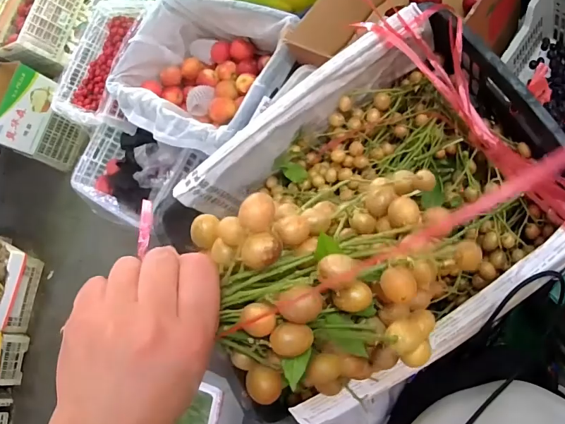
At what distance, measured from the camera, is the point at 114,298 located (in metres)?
0.217

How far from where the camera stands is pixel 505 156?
47.6 cm

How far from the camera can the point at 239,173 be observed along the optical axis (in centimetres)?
58.5

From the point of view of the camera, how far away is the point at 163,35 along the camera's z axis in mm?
1163

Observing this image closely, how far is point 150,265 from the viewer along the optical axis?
23.3cm

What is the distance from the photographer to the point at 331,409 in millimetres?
451

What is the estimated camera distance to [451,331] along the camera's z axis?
1.346 ft

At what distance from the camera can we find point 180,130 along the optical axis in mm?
955

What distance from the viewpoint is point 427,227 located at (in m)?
0.291
